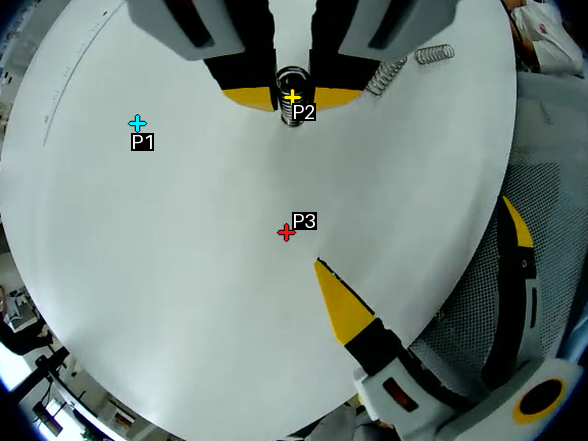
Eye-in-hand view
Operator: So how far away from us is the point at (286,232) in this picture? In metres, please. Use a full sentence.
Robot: The depth of the point at (286,232) is 0.159 m.
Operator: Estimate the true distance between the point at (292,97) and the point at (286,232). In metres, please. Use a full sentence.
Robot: Measured in 3D, the distance from the point at (292,97) to the point at (286,232) is 0.095 m.
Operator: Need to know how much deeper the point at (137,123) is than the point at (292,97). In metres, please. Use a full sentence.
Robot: Relative to the point at (292,97), the point at (137,123) is further back by 0.048 m.
